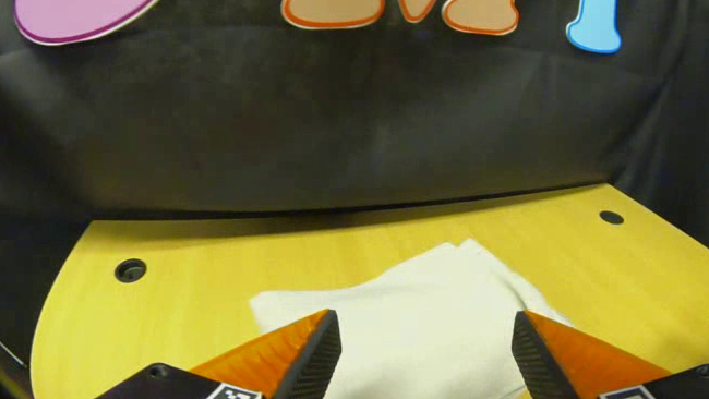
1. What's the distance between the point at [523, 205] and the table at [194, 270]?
About 53.3 cm.
